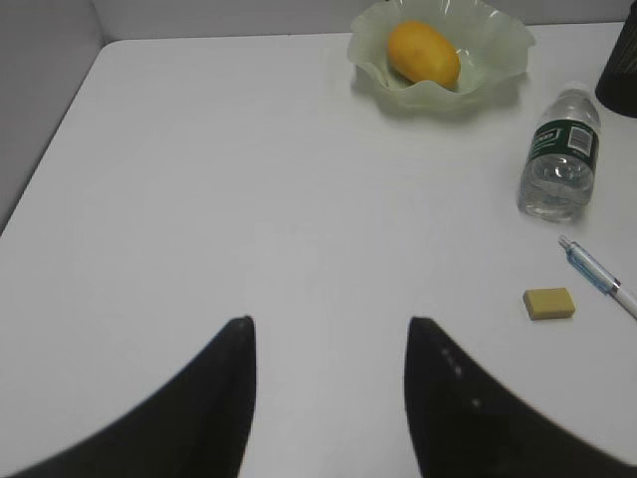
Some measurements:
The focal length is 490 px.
distance camera to pixel (x=586, y=220) = 45 cm
sensor-to-plate at pixel (x=498, y=49) distance = 59 cm
3D distance between the plate at pixel (x=498, y=49) and pixel (x=625, y=50) = 13 cm
pixel (x=127, y=335) depth (from camera) = 39 cm
